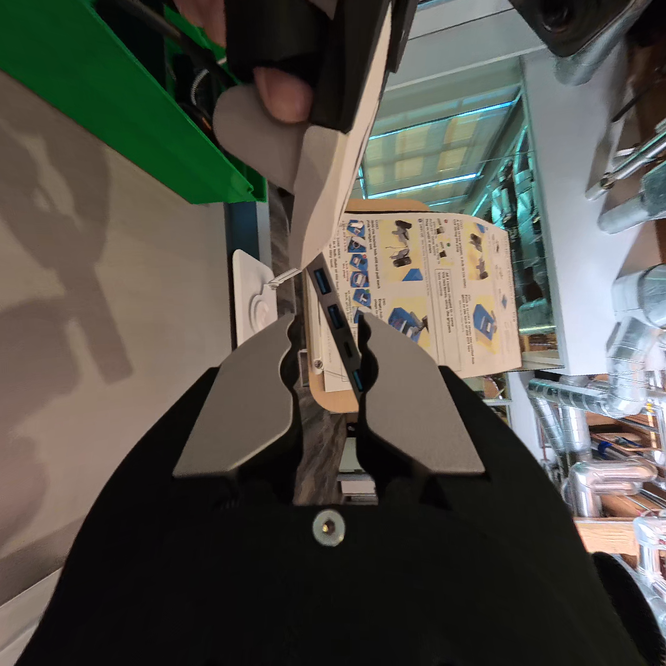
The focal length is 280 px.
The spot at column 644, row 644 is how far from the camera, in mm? About 1202 millimeters
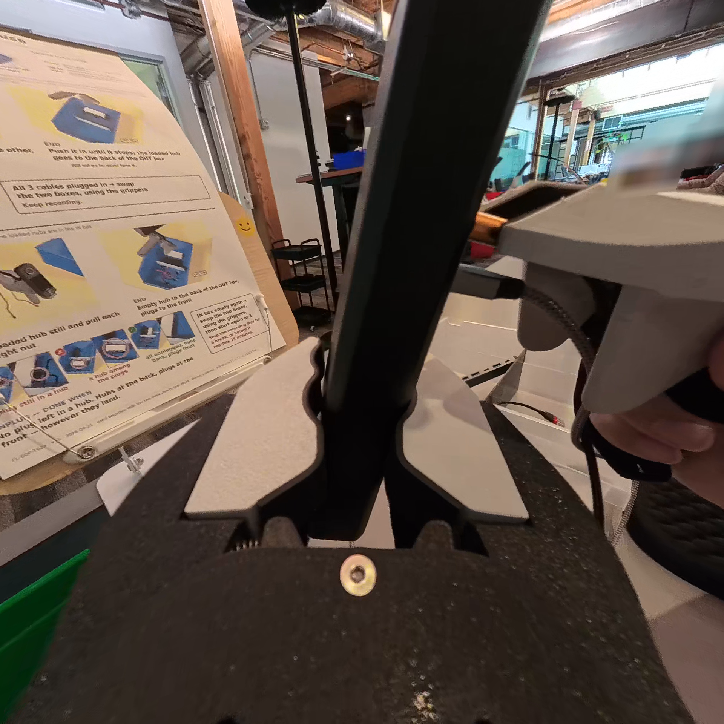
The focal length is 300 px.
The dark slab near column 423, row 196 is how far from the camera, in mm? About 59 millimeters
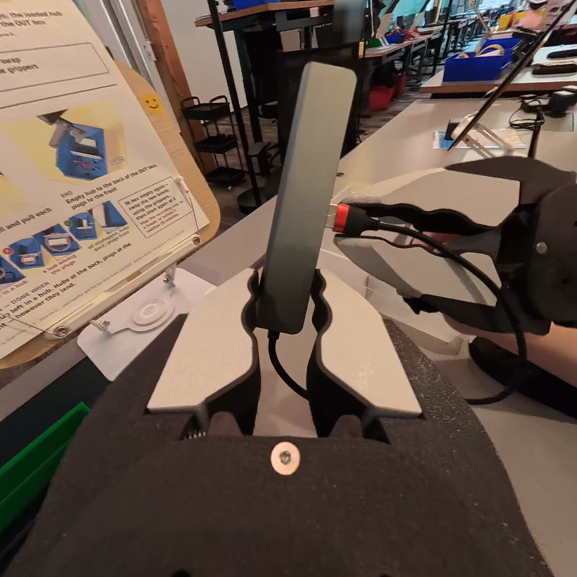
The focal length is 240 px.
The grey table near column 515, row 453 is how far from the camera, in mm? About 260 millimeters
